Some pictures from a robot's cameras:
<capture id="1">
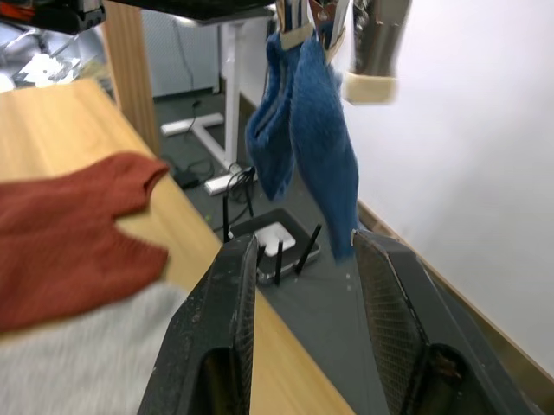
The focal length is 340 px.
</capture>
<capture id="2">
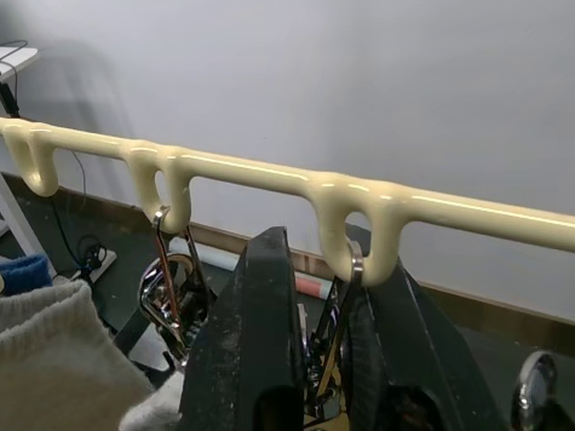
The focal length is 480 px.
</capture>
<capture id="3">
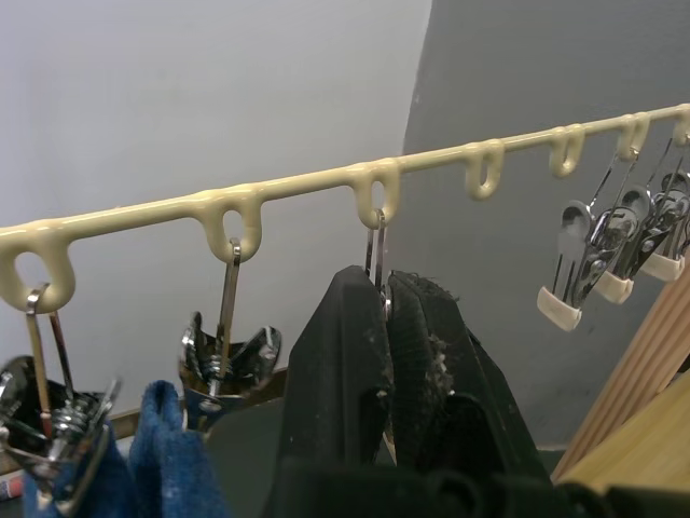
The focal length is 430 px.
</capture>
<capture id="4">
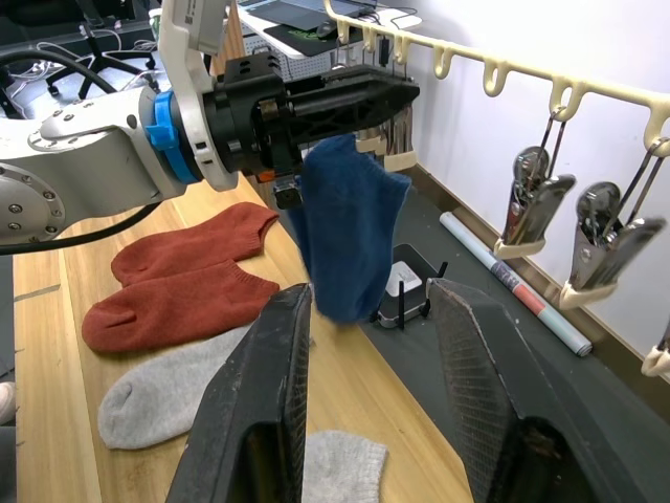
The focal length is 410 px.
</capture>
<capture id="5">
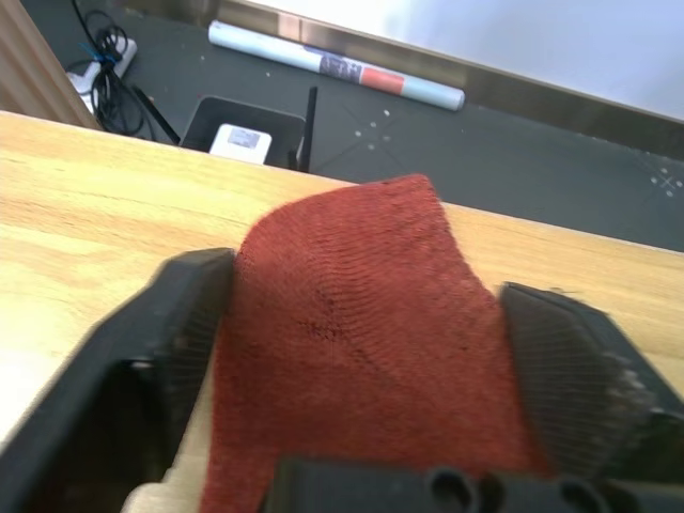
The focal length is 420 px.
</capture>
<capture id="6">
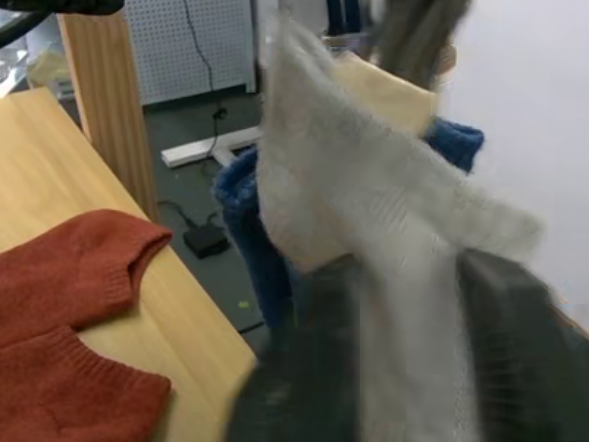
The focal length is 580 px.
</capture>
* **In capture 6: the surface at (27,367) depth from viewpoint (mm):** 318
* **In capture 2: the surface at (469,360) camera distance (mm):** 66
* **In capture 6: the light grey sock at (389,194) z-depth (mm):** 102
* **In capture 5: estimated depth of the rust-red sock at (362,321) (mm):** 99
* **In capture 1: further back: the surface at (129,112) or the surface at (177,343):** surface at (129,112)
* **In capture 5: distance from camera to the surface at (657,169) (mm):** 903
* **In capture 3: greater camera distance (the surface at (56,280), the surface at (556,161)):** surface at (556,161)
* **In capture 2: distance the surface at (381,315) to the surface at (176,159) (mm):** 46
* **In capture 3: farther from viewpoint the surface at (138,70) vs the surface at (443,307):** surface at (138,70)
